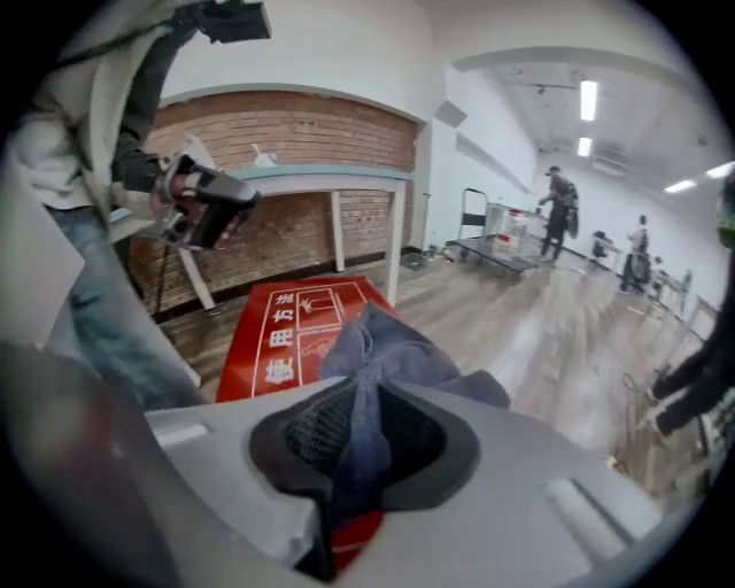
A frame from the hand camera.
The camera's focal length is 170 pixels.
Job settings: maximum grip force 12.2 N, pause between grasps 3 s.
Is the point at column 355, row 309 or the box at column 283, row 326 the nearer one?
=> The box at column 283, row 326
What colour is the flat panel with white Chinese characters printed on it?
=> Red
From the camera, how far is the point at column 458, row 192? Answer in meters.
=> Around 2.02 m
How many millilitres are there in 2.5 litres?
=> There are 2,500 millilitres in 2.5 litres.
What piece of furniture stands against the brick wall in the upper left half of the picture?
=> A table
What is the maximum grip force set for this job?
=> 12.2 N
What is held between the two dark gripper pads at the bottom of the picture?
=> A dark blue-grey cloth
